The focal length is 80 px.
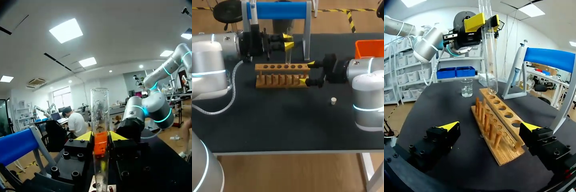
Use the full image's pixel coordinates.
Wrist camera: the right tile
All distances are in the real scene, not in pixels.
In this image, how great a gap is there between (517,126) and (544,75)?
176.9 centimetres

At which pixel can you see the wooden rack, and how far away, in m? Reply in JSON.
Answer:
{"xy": [497, 127], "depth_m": 0.228}

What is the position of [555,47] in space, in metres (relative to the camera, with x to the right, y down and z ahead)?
(4.365, -2.927, 2.776)

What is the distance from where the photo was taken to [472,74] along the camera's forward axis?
1.773 m

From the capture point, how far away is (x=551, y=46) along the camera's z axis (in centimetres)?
268.3

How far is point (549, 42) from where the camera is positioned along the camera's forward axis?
2539mm

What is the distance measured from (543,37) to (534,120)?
174.81 inches

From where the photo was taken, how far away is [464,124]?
10.27 inches

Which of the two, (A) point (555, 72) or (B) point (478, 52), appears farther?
(A) point (555, 72)

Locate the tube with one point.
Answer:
[489,60]

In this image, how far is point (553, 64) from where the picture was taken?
181mm

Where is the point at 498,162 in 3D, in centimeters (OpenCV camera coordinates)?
(3.4, 14.6, 13.7)

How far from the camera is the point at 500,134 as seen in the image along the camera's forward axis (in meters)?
0.141

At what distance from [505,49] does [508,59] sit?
343mm

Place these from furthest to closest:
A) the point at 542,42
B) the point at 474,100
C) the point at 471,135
the point at 542,42, the point at 474,100, the point at 471,135

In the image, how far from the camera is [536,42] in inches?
95.10

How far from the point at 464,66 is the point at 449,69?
1.457 feet

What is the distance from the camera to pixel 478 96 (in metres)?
0.441

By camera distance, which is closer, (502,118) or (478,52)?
(502,118)
